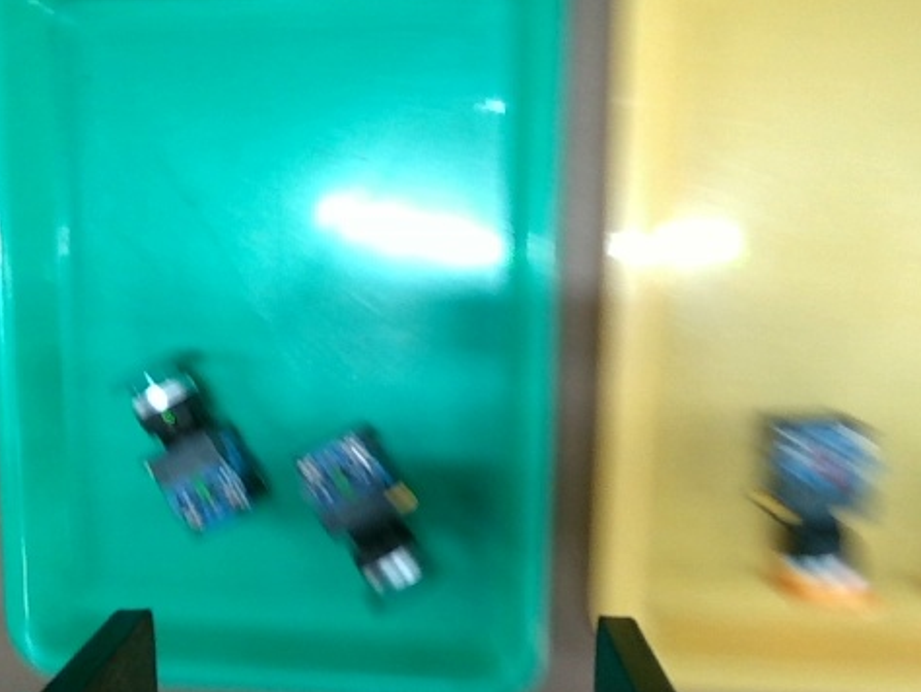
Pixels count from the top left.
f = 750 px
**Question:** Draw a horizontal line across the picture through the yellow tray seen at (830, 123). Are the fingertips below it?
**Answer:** yes

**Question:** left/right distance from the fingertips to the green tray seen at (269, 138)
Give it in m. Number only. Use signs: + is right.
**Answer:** -0.061

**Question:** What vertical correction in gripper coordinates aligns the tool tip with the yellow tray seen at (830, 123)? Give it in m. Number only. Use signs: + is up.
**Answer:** 0.142

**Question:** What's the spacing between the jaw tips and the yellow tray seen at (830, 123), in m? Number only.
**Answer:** 0.285

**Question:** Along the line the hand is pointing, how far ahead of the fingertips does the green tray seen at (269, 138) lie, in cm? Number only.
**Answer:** 19.5

